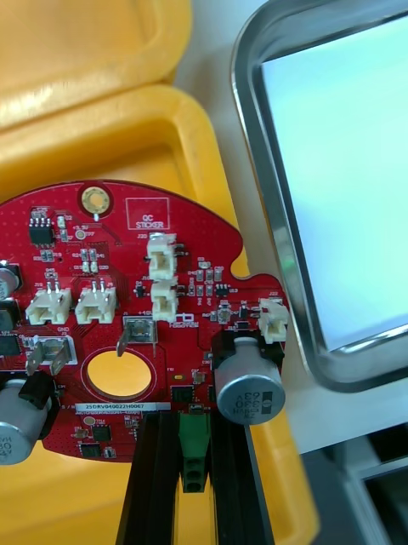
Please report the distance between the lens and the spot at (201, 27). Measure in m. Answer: Maybe 0.199m.
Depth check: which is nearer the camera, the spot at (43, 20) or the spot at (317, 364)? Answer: The spot at (43, 20) is closer.
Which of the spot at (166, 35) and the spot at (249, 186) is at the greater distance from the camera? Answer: The spot at (249, 186) is deeper.
